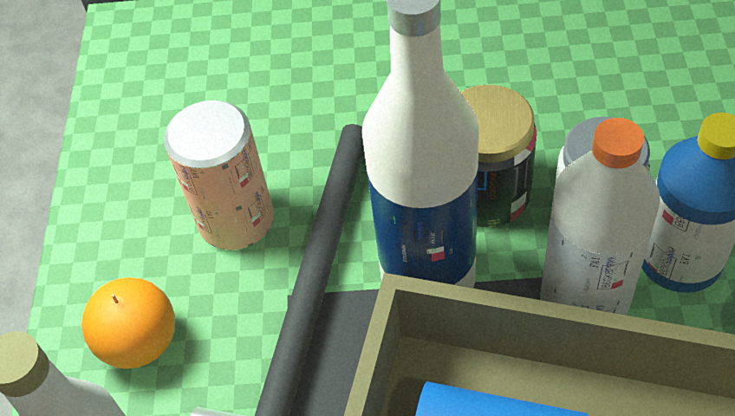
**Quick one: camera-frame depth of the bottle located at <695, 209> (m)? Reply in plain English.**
It's 0.665 m away.

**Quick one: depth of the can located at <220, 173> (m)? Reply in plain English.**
It's 0.720 m away.

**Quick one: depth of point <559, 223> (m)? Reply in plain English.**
It's 0.645 m away.

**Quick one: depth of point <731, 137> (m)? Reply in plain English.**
It's 0.638 m away.

